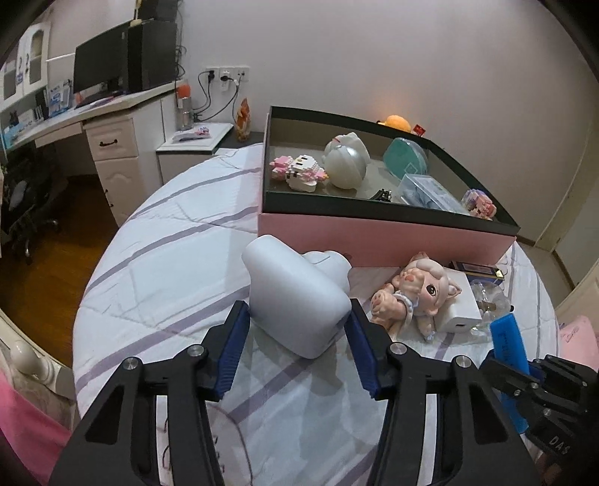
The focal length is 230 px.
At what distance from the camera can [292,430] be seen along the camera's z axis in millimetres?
88

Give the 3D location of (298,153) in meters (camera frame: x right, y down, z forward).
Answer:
(0.007, -0.126, 0.298)

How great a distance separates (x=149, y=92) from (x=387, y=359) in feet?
3.74

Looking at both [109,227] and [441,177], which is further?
[109,227]

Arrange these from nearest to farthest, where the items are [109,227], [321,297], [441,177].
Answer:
[321,297] < [441,177] < [109,227]

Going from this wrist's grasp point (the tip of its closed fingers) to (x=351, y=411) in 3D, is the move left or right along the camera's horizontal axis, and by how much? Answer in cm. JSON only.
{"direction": "right", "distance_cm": 3.1}

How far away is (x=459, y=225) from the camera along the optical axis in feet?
0.50

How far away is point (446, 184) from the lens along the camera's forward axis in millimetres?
295

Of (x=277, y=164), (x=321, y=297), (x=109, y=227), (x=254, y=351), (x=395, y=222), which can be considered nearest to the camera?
(x=321, y=297)

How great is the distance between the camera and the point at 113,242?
0.512 ft

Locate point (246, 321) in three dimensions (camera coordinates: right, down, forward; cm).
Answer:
(-2.5, 3.9, 11.4)

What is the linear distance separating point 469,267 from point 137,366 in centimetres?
25.0

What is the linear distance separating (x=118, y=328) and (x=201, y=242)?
3.58 inches

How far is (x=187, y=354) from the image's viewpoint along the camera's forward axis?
0.07 metres

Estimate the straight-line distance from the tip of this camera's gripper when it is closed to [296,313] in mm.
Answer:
34

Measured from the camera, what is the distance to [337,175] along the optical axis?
0.22m

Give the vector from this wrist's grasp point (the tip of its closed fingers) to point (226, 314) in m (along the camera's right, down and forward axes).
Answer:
(-0.040, 0.007, 0.000)

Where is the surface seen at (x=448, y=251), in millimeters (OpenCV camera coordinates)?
(137, 5, 172)

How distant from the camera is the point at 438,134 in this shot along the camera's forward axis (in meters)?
1.16

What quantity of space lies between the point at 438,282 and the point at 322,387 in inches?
3.93

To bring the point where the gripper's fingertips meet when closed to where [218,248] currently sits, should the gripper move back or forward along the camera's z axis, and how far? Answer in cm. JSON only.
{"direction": "forward", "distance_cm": 3.6}

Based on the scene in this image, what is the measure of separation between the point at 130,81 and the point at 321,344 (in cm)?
124.7

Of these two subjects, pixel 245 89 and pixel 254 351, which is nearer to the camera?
pixel 254 351

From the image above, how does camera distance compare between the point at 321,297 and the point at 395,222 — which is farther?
the point at 395,222

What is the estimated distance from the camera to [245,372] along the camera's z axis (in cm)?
10.8

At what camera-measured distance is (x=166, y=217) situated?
0.18m

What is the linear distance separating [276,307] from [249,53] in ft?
4.35
